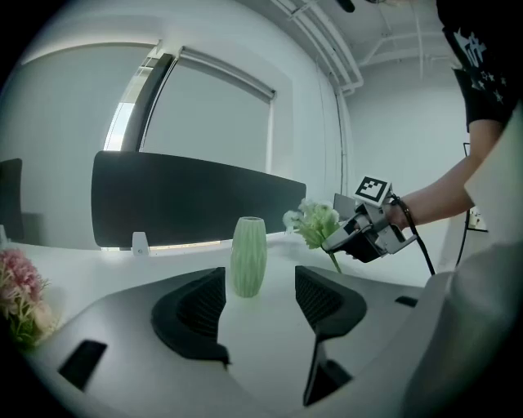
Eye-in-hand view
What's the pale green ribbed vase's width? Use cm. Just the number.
5
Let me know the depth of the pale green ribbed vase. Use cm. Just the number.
16
